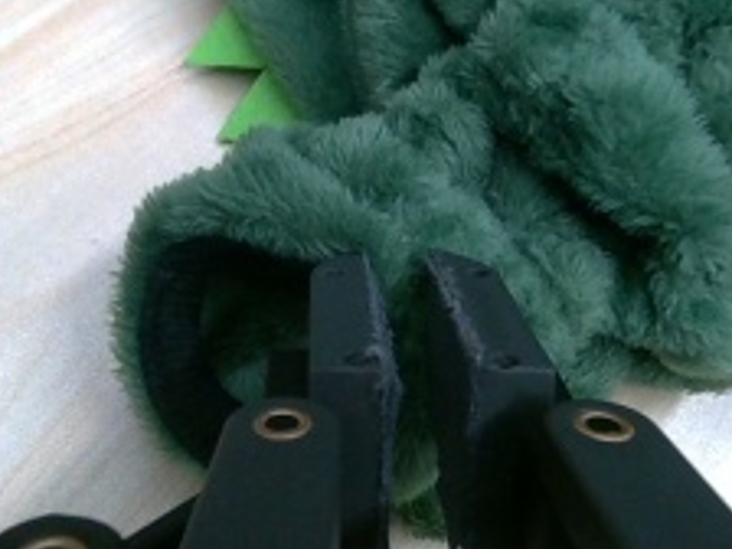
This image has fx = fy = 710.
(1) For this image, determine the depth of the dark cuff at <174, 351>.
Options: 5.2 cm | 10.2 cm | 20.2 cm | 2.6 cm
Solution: 10.2 cm
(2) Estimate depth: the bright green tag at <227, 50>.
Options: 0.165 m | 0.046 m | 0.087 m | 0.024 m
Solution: 0.165 m
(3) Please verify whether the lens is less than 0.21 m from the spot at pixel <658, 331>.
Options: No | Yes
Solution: Yes
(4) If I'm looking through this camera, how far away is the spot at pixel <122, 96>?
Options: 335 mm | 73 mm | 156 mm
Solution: 156 mm
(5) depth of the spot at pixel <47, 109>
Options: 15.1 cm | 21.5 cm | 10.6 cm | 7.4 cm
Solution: 15.1 cm
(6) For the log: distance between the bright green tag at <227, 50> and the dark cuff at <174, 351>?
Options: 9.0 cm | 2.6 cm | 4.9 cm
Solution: 9.0 cm
